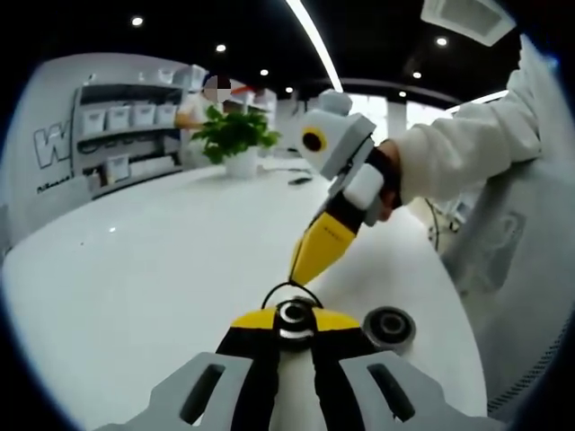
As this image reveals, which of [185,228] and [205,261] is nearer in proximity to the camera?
[205,261]

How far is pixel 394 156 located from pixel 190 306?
0.795 ft

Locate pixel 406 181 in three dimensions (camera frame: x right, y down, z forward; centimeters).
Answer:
(12.2, -4.2, 17.5)

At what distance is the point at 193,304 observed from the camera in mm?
143

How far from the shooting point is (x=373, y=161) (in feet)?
0.454

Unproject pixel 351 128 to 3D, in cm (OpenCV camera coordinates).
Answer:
(5.4, -8.4, 15.4)

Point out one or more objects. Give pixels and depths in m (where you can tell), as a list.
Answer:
- potted plant (235, 136): 0.645 m
- thin black rubber ring (287, 285)

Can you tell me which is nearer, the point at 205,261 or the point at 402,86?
the point at 205,261

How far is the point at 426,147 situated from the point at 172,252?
1.077 feet

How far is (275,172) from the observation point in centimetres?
86.1

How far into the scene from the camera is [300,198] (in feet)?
1.508

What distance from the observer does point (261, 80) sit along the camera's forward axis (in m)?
3.793

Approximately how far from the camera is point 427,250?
230 millimetres

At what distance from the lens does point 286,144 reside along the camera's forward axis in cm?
489.2

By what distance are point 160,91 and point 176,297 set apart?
8.635 ft

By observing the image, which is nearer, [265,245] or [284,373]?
[284,373]

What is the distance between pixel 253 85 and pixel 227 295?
4812mm

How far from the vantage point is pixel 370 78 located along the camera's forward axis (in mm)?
3269
